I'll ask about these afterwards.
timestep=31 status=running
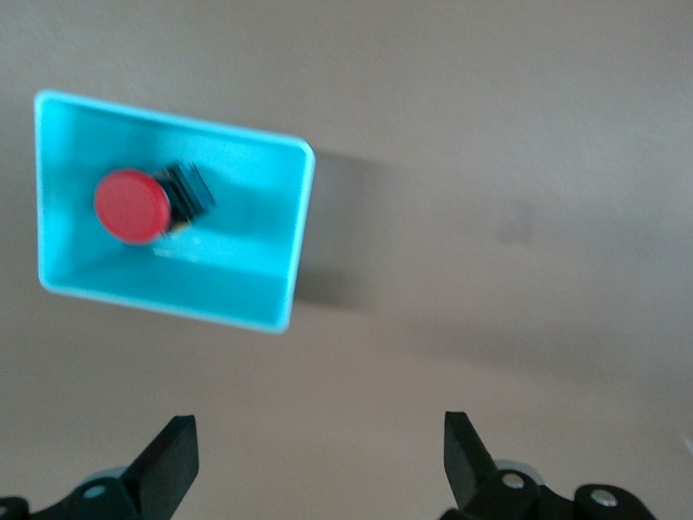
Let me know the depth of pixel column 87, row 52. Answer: 0.273 m
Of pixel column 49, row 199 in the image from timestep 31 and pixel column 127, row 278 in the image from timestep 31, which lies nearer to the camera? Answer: pixel column 49, row 199 in the image from timestep 31
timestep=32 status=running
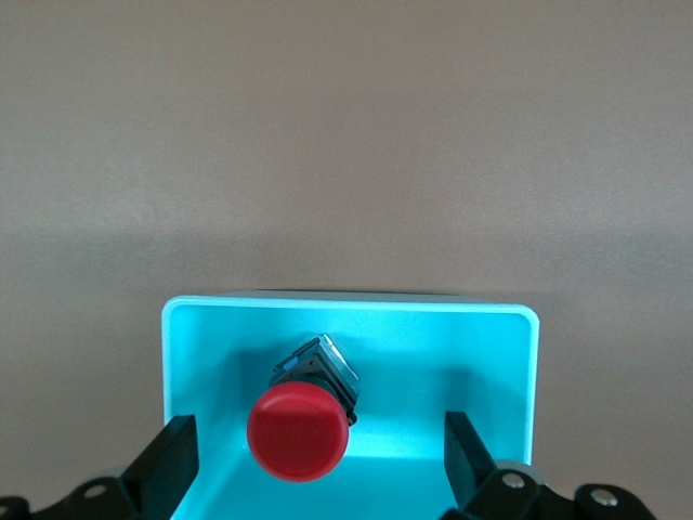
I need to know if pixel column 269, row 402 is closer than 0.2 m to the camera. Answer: yes
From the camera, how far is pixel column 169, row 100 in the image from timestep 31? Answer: 0.280 m
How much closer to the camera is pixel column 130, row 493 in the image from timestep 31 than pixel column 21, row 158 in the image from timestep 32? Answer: 0.131 m
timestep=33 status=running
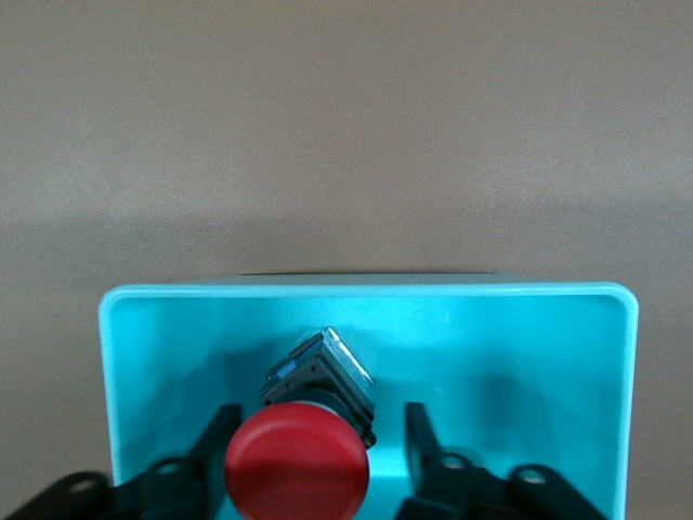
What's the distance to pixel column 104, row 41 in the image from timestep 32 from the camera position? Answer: 0.231 m
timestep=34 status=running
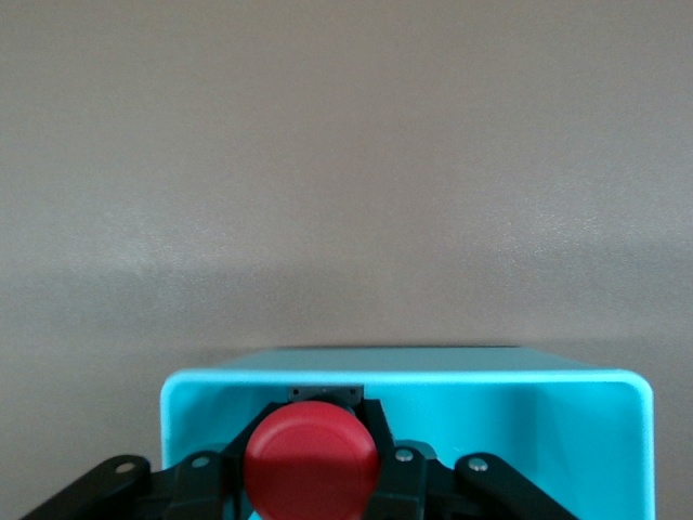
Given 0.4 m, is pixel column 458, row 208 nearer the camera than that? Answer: yes
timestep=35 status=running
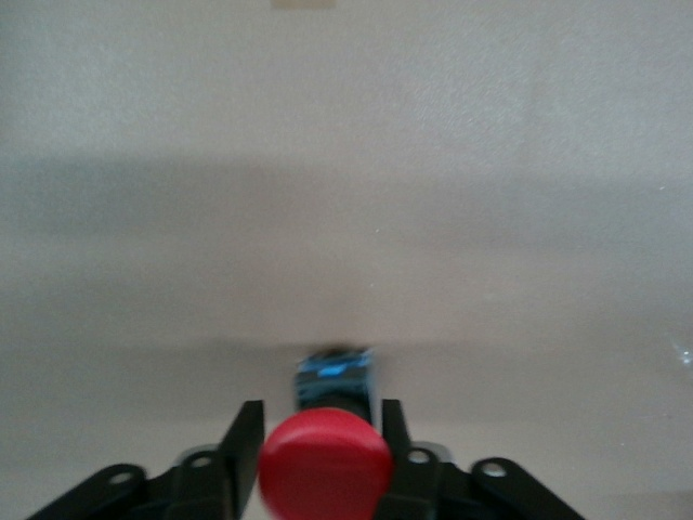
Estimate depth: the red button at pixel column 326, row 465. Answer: 0.124 m
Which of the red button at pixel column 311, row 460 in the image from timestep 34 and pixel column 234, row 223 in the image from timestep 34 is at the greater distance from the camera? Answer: pixel column 234, row 223 in the image from timestep 34
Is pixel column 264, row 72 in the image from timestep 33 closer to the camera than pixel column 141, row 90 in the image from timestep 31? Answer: yes
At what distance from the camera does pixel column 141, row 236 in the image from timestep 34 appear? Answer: 0.207 m
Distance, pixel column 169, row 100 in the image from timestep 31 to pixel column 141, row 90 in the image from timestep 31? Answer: 0.019 m
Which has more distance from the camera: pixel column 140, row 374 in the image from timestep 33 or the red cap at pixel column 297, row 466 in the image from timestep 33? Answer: pixel column 140, row 374 in the image from timestep 33
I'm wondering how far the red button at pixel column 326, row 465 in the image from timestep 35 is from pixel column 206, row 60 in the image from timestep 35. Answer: 0.146 m
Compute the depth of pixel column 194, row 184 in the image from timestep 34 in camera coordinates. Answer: 0.205 m
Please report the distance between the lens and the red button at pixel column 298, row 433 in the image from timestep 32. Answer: 0.154 m
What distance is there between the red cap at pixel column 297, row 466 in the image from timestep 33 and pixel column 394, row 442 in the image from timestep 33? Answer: 0.096 m
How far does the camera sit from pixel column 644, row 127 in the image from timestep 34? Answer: 0.187 m
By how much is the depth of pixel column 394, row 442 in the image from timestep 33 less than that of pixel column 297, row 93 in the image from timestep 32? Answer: 0.036 m
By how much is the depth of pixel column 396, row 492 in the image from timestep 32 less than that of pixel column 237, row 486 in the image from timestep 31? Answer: 0.152 m
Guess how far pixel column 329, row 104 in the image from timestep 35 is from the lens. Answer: 0.162 m
